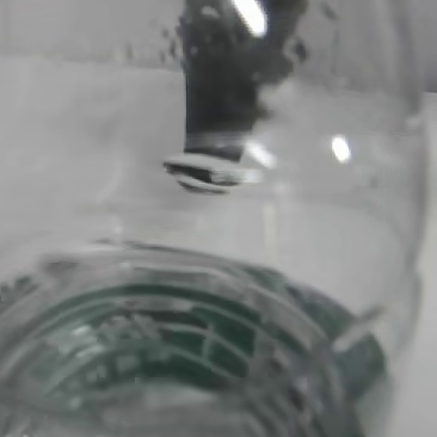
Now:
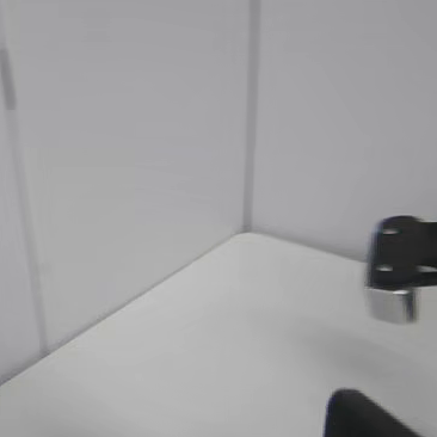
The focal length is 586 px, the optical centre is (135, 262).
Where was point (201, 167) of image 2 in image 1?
out of view
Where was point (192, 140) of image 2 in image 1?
out of view
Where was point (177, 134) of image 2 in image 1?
out of view
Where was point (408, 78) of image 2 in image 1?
out of view
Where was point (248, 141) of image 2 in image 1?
out of view
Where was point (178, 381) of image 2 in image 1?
out of view
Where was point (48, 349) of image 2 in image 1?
out of view
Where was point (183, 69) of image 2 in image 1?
out of view
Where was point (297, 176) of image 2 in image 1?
out of view
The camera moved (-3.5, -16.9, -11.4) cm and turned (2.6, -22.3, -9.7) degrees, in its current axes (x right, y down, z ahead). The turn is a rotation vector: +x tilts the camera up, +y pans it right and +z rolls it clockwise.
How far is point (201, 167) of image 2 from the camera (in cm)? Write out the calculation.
In image 1: out of view, so can't triangulate
Estimated depth ≈ 67.5 cm
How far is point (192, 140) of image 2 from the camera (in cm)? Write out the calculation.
In image 1: out of view, so can't triangulate
Estimated depth ≈ 64.8 cm
